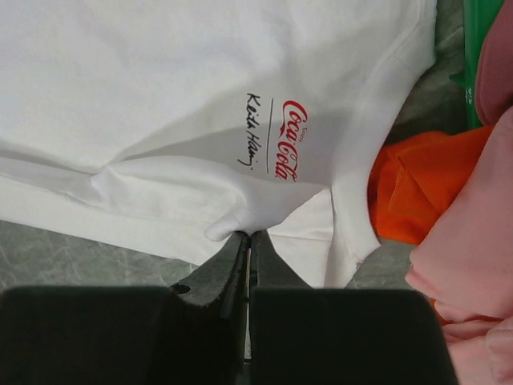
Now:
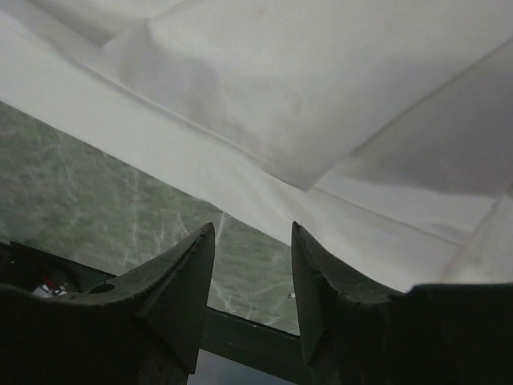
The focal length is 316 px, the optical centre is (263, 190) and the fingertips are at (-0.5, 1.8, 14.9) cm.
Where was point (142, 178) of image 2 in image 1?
[129, 255]
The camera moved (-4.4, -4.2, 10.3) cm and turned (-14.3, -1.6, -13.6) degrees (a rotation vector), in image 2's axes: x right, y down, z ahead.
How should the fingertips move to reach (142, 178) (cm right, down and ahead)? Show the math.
Match in image 1: (129, 255)
Lens distortion: small
With the camera's turn undone = (129, 255) rotated by (14.3, 1.6, 13.6) degrees = (138, 144)
Disparity in y = 144 - 178 = -34 px
Pixels from centre = 144 - 190 = -46 px
Depth = (focal length × move down - pixels from centre × move ahead) / disparity = (316 × (-4.2) - (-46) × 10.3) / (-34) = (-1327.2 - (-473.8)) / (-34) = -853.4 / (-34) = 25.1 cm
Right of the camera = (x - centre x) × depth / focal length = (142 - 263) × 25.1 / 316 = -9.6 cm
Down from the camera = (y - centre y) × depth / focal length = (178 - 190) × 25.1 / 316 = -1.0 cm
From the fingertips = (right, down, depth) - fingertips = (-9.6, -1.0, 25.1) - (-0.5, 1.8, 14.9) = (-9.1, -2.8, 10.2) cm
If I closed now, would that point be between the fingertips? no
